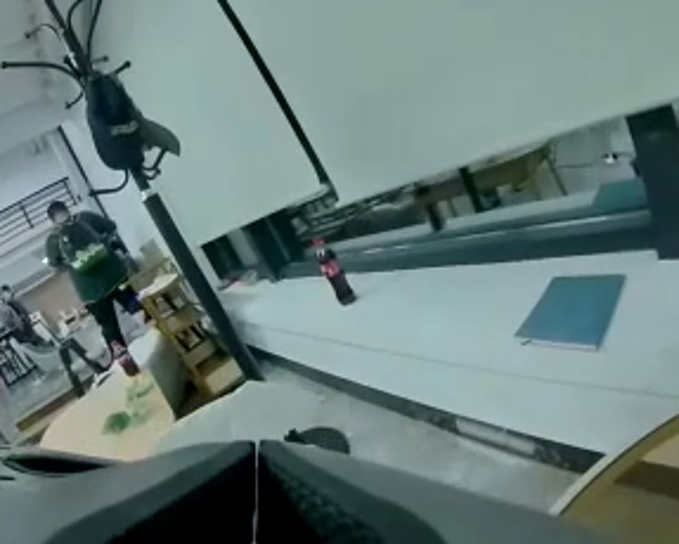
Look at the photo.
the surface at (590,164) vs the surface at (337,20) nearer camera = surface at (337,20)
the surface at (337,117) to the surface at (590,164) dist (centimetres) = 248.5
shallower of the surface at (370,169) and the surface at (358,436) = surface at (370,169)
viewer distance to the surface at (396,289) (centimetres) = 110.1
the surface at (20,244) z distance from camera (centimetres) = 350.0
